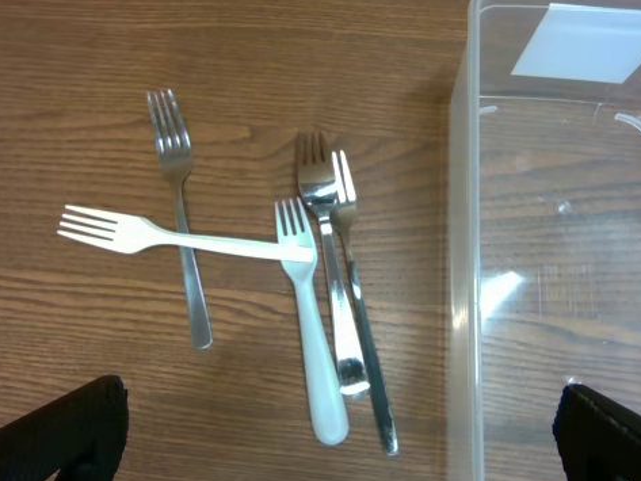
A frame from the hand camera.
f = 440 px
Suppose the white plastic fork at pixel (123,233) leans over sideways onto the metal fork at pixel (317,182). Which side of the white plastic fork at pixel (123,233) should be propped, right or left, camera's view? Answer: Right.
Which sideways error, left or right from the camera's view, does the gripper have when the white plastic fork at pixel (123,233) is the reference? Answer: Right.
